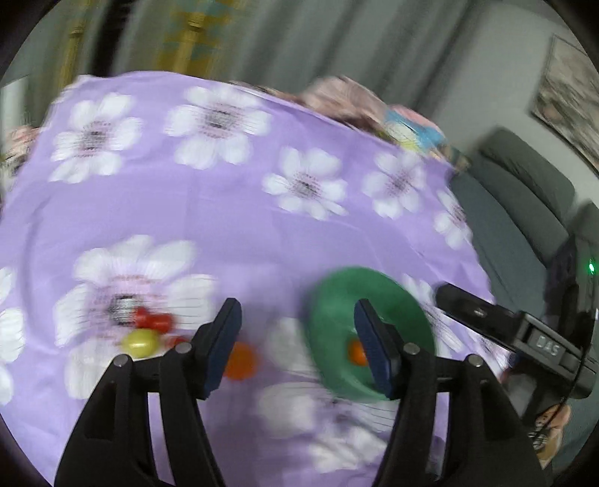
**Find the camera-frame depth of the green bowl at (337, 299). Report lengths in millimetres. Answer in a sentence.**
The green bowl at (337, 299) sits 346 millimetres from the camera.

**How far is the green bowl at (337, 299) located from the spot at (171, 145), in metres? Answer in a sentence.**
Taking depth into account, the green bowl at (337, 299) and the spot at (171, 145) are 0.471 metres apart.

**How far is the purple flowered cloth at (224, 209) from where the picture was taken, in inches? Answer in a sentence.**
The camera sees the purple flowered cloth at (224, 209) at a depth of 16.7 inches.

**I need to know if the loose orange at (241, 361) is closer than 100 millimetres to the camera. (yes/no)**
no

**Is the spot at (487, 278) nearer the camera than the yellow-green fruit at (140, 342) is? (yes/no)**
no

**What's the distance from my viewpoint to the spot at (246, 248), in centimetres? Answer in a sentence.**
The camera sees the spot at (246, 248) at a depth of 35.6 centimetres.

